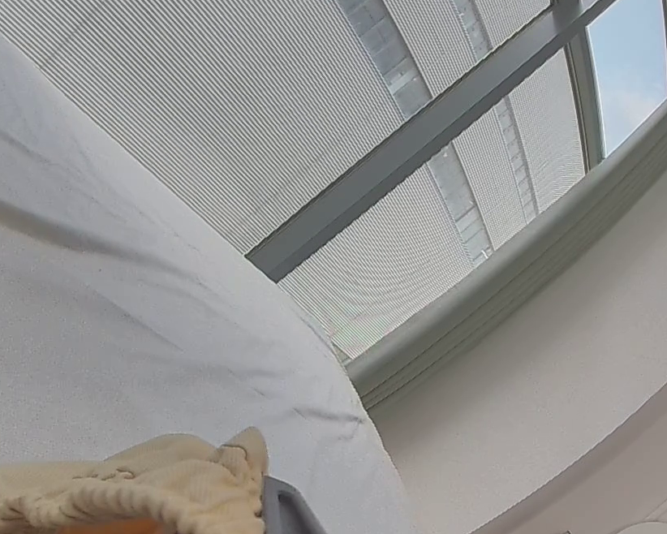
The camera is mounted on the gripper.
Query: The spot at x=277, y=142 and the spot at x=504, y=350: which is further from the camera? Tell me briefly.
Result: The spot at x=504, y=350 sits farther back.
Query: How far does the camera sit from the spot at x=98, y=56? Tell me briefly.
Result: It's 95 cm away.
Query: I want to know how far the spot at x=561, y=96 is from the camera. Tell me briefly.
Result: Close to 172 cm.
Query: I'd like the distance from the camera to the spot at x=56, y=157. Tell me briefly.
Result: It's about 59 cm away.
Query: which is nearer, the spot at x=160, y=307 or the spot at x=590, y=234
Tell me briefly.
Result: The spot at x=160, y=307, it seems.
